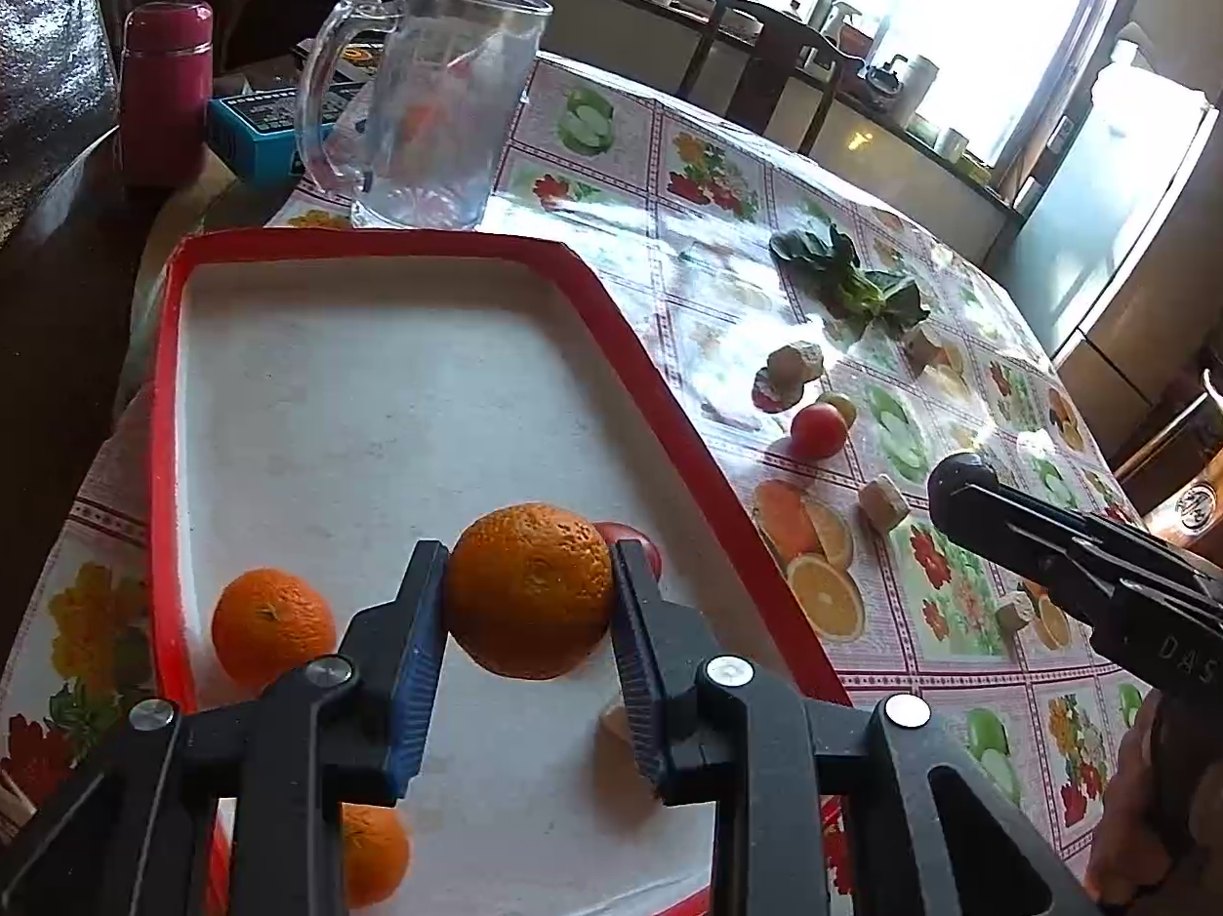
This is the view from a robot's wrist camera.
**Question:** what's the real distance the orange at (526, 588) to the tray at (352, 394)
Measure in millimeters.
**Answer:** 161 mm

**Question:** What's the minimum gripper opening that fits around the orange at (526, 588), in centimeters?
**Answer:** 3.1 cm

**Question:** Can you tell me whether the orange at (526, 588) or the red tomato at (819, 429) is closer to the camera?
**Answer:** the orange

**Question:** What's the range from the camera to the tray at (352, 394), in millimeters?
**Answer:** 241 mm

